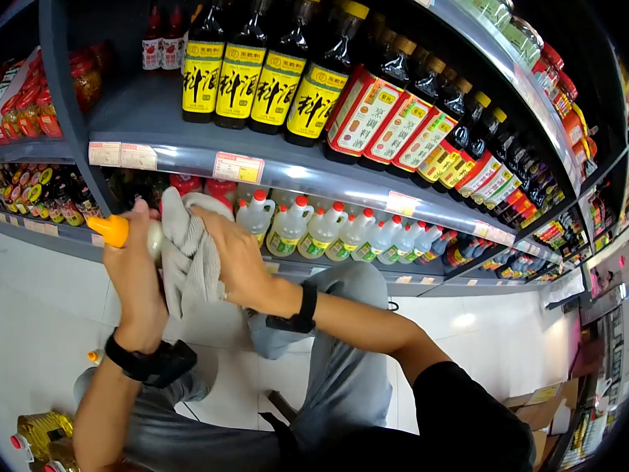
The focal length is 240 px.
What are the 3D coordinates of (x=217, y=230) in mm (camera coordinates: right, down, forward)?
(-107, -7, 253)

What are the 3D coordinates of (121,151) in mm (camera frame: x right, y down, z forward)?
(-304, -136, 276)

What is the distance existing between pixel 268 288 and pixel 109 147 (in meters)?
0.346

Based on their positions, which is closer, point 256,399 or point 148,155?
point 148,155

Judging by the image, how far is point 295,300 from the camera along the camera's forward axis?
31.4cm

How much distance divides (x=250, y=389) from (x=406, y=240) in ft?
2.386

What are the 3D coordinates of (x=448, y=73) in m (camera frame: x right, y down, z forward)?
(0.246, -0.287, 0.309)

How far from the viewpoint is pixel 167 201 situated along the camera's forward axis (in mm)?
228

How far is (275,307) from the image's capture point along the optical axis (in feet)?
0.989

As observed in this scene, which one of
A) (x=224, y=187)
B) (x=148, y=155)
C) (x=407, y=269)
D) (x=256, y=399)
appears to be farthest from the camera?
(x=407, y=269)

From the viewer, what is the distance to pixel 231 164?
33.9 cm

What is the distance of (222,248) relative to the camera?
0.840 feet

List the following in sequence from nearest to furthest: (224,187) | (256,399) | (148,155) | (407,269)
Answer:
(148,155), (224,187), (256,399), (407,269)

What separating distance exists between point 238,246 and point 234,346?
608mm

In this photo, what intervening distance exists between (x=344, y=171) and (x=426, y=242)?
20.55 inches

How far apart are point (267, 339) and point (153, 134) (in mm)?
566

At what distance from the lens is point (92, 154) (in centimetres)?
25.8

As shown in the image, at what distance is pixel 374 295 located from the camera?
1.343 feet

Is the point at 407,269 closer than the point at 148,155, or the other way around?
the point at 148,155

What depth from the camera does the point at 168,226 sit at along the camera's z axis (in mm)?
221

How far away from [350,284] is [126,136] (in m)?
0.461

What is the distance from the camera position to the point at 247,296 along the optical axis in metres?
0.284
